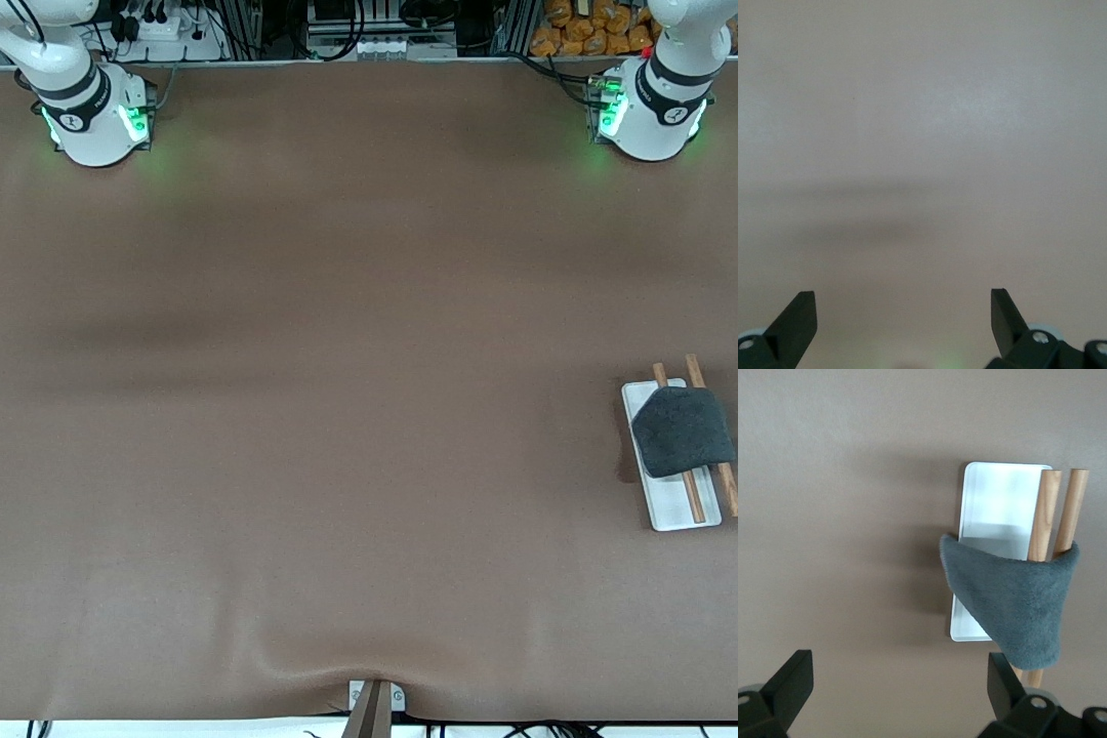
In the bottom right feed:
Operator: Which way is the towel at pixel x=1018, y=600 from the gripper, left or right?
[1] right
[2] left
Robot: 1
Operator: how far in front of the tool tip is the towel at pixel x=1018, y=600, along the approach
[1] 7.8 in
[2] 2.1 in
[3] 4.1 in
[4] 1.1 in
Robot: 3
